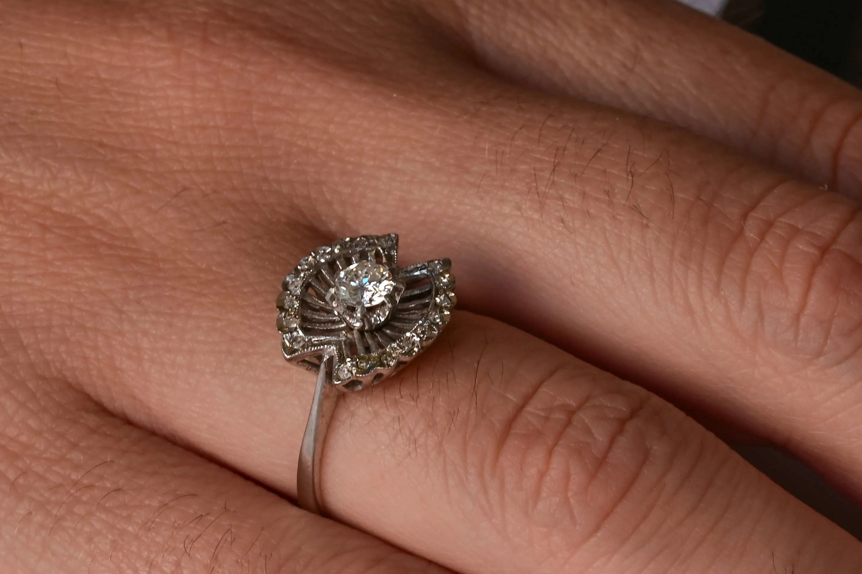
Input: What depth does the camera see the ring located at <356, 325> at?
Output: 162 millimetres, roughly.
